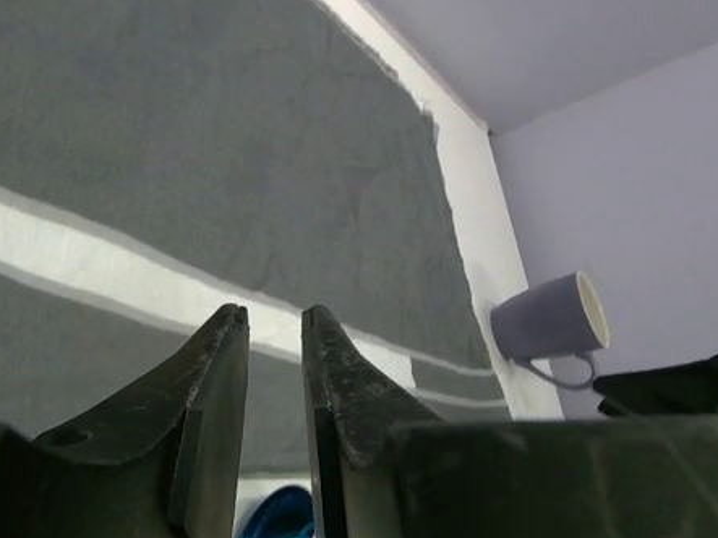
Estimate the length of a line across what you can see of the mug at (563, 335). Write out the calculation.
Actual span ~ 10.8 cm
Endpoints: (505, 355), (605, 322)
Apparent span = sqrt((605 - 505)**2 + (355 - 322)**2) = 105 px
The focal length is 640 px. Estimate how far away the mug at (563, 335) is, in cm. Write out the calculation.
Depth = focal length * actual span / apparent span = 640 * 10.8 / 105 = 65.8 cm
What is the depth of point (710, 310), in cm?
79.2
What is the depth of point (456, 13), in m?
0.783
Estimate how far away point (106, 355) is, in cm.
26.9
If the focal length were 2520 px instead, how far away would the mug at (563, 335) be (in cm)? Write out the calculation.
Depth = focal length * actual span / apparent span = 2520 * 10.8 / 105 = 259.2 cm
